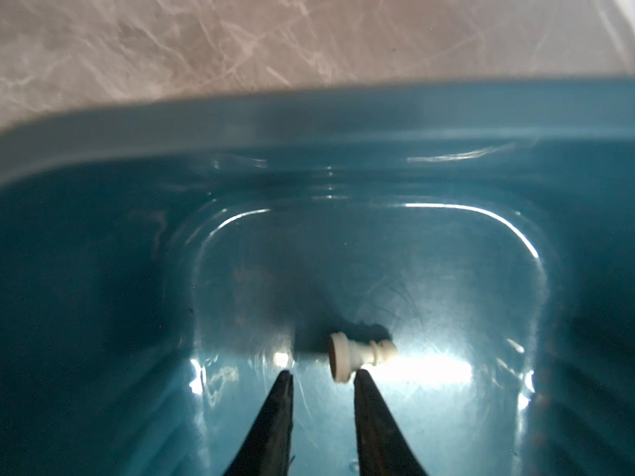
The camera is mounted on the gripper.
The range from the camera to pixel (x=459, y=22) is 81 millimeters.
The depth of pixel (x=470, y=303) is 94 millimeters.
Of pixel (x=115, y=60) and pixel (x=634, y=342), the shallower in depth is pixel (x=634, y=342).
A straight line from pixel (x=634, y=342) to pixel (x=115, y=60) would be 179 millimeters long.
Pixel (x=390, y=36) is at a depth of 84 millimeters.
